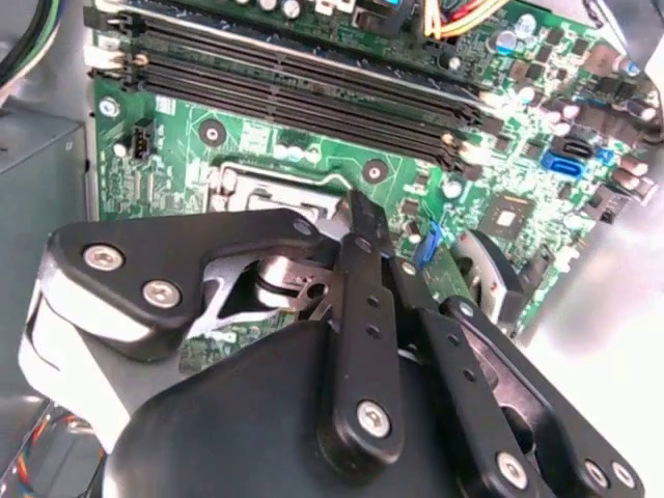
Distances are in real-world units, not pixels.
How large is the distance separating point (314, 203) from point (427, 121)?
63 mm

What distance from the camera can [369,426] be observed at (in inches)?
2.48

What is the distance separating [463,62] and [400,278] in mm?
100

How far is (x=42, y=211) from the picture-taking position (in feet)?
0.55

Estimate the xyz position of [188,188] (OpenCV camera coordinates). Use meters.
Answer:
(-0.068, -0.027, 0.194)

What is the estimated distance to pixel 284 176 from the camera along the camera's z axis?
192mm

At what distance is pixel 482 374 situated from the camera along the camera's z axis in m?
0.09

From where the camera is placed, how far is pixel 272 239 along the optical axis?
0.11 meters

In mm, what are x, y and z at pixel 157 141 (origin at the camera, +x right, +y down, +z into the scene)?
(-77, -46, 182)

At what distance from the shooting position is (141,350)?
0.07 meters

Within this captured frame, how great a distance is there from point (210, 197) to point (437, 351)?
140 millimetres

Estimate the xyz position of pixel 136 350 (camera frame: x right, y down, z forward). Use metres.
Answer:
(-0.033, 0.018, 0.069)

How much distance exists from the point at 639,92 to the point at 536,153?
44mm

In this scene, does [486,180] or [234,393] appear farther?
[486,180]

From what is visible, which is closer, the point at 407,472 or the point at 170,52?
the point at 407,472

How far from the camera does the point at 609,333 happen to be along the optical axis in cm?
24.6

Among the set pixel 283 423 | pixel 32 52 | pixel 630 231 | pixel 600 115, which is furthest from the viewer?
pixel 630 231

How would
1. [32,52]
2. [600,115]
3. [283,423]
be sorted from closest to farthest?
1. [283,423]
2. [32,52]
3. [600,115]

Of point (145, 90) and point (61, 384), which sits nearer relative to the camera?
point (61, 384)

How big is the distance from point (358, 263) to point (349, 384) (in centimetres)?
4.8

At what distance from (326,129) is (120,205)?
107 mm

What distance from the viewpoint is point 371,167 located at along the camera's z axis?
19.1 centimetres

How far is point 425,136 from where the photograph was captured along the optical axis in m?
0.18
